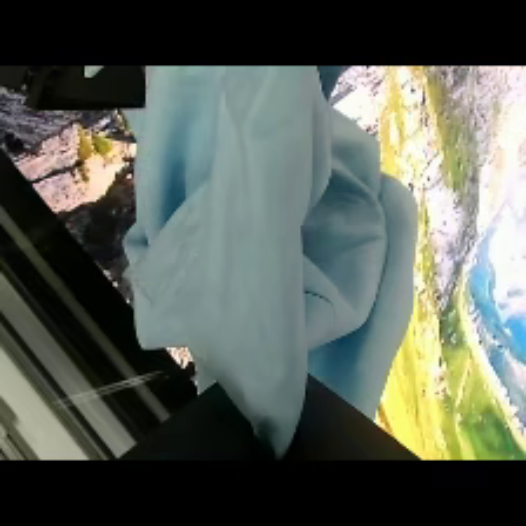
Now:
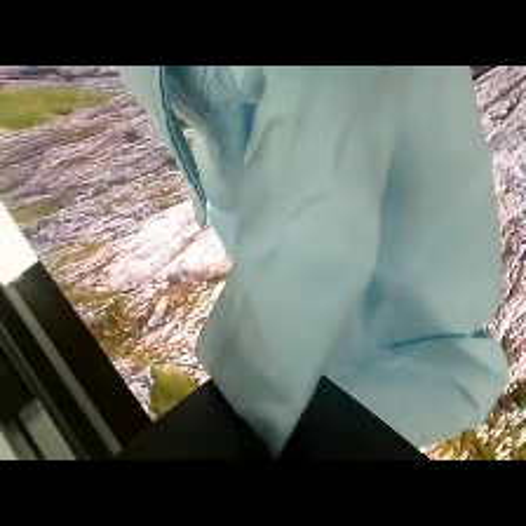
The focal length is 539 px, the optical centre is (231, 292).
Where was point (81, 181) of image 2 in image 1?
out of view
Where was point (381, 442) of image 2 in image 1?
on the gripper
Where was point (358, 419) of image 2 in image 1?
on the gripper
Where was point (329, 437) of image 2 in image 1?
on the gripper
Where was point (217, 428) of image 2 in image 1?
on the gripper
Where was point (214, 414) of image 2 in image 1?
on the gripper
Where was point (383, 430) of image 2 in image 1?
on the gripper
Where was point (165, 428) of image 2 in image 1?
on the gripper
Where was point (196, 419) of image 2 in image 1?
on the gripper
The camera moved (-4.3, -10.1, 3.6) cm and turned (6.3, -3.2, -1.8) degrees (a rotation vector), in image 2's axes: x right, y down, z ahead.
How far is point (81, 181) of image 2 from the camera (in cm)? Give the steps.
Same point in image 1: out of view, so can't triangulate
Depth by eye ≈ 59.5 cm
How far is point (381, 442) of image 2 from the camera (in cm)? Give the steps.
Same point in image 1: it moves with the camera, so can't triangulate
Depth by eye ≈ 11.1 cm
